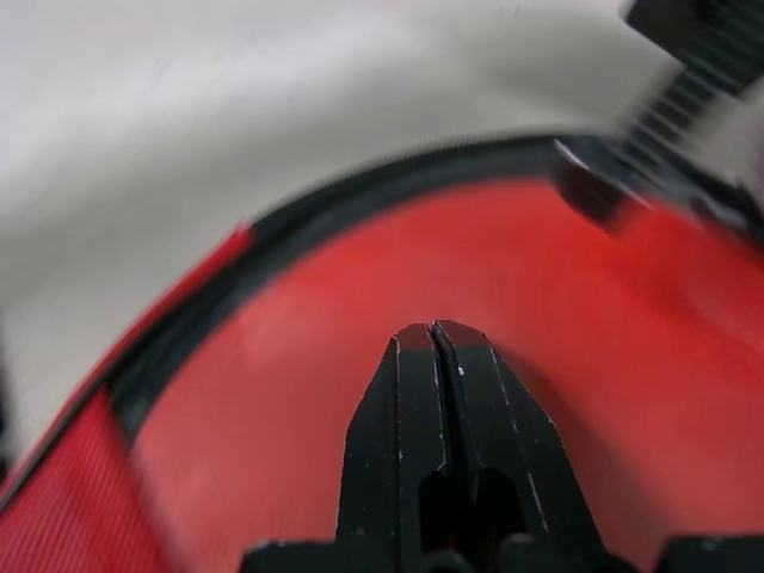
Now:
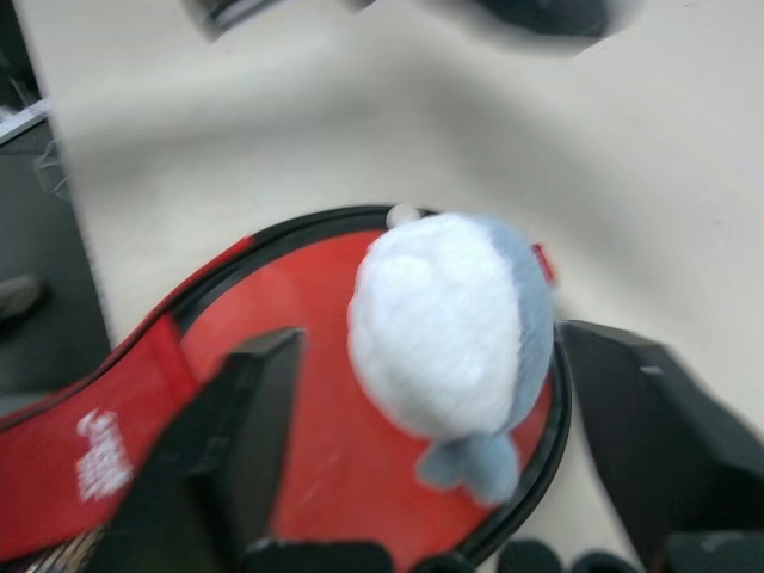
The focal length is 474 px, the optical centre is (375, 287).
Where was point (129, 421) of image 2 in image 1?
out of view
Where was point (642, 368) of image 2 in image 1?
on the gripper
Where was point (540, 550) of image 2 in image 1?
on the gripper
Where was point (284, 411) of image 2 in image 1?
on the gripper
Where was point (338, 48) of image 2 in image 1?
out of view
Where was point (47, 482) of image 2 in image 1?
out of view
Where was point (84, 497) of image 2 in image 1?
out of view
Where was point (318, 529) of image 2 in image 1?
out of view
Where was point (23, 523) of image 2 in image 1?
out of view
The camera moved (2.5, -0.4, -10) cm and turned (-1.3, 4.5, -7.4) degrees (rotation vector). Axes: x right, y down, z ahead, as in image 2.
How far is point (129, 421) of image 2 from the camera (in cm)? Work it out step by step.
Same point in image 1: out of view, so can't triangulate
Depth ~ 18.2 cm
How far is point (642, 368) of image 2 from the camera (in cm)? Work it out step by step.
Same point in image 1: it moves with the camera, so can't triangulate
Depth ~ 7.6 cm
